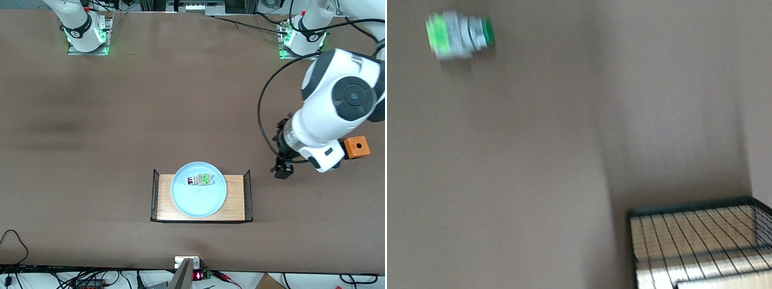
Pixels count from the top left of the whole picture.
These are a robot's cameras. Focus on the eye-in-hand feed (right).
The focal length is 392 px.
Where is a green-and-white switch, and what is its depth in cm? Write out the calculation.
Pixel: (458, 33)
Opposite edges: (428, 37), (492, 31)
Apparent size = √((492 - 428)² + (37 - 31)²) = 64 px
Physical size ≈ 6.8 cm
Depth = focal length × physical size / apparent size = 392 × 6.8 / 64 = 41.6 cm
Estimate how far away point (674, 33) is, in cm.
44.2
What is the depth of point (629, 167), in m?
0.473
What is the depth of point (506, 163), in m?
0.472
